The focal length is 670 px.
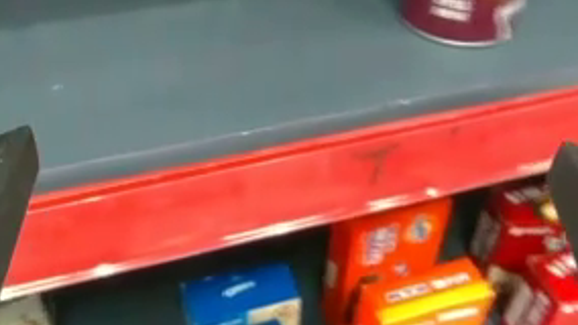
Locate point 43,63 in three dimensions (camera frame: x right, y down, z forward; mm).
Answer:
(-123, -50, 331)

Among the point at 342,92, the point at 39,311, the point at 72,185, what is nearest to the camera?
the point at 72,185

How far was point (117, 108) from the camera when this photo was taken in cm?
30.7

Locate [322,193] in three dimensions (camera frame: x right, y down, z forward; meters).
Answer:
(0.015, 0.015, 0.314)

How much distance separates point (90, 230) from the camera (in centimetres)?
27.6

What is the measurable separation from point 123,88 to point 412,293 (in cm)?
32.2

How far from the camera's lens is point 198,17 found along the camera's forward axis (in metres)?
0.37

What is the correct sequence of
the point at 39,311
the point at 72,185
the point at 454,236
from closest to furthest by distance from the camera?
the point at 72,185, the point at 39,311, the point at 454,236

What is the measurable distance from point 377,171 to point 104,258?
13.3cm

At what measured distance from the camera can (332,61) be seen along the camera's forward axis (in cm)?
34.9

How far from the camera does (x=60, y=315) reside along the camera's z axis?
26.97 inches

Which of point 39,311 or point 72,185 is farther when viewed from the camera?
point 39,311

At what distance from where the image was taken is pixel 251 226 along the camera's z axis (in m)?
0.31

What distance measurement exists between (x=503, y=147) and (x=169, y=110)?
0.17 meters

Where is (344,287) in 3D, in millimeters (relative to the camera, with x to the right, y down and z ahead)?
(54, 122, 651)

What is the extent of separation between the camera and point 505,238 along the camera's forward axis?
70.2 centimetres

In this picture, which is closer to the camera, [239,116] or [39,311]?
[239,116]

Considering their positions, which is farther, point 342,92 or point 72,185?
point 342,92

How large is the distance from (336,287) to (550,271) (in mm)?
208

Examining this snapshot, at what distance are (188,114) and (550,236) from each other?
1.653ft

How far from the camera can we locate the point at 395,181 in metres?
0.33

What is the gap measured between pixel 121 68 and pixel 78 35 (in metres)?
0.04

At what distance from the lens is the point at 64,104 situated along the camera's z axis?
30.7 cm
